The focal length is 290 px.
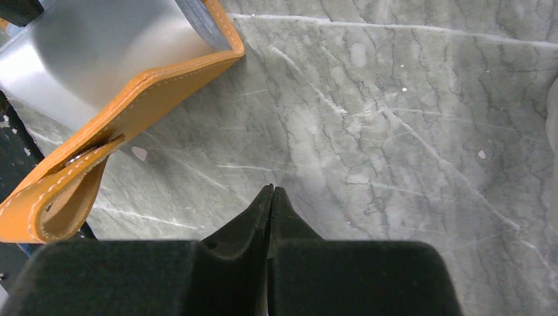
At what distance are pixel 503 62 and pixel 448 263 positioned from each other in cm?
10.8

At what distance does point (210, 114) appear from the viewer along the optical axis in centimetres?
15.1

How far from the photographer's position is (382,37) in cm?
12.0

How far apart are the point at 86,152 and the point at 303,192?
0.104 m

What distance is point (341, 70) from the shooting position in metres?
0.129

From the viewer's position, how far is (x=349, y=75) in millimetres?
129

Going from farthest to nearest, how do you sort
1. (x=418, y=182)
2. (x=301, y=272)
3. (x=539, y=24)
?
(x=418, y=182) → (x=539, y=24) → (x=301, y=272)

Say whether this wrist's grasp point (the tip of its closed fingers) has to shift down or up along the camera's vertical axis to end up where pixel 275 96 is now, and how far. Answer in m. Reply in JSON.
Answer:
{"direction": "up", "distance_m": 0.048}

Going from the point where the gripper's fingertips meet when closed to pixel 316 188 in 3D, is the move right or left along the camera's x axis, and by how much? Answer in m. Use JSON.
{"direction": "right", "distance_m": 0.024}

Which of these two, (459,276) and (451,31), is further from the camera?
(459,276)

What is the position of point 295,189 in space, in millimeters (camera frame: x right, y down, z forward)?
(6, 18, 159)

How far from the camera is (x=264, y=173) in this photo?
0.521 ft

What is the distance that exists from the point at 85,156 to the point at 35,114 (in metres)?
0.136

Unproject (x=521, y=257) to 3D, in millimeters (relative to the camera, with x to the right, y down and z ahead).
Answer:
(125, 53, 149)

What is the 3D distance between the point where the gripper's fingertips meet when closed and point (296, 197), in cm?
1.8

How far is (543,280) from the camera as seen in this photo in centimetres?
15.2

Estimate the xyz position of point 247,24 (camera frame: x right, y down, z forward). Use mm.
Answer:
(-16, -60, 129)

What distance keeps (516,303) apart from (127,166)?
0.242 m

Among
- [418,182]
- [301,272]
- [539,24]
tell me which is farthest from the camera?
[418,182]

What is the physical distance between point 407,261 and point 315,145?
116 mm

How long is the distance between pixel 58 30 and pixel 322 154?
128 millimetres

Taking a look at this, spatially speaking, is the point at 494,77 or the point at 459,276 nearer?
the point at 494,77

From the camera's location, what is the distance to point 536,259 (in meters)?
0.148

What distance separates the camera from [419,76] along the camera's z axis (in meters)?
0.124

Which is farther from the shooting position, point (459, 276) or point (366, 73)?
point (459, 276)

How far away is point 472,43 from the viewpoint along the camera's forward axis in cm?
11.5

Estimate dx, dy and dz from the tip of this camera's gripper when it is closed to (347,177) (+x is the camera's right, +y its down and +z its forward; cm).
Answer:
(3.9, -0.8, 0.1)
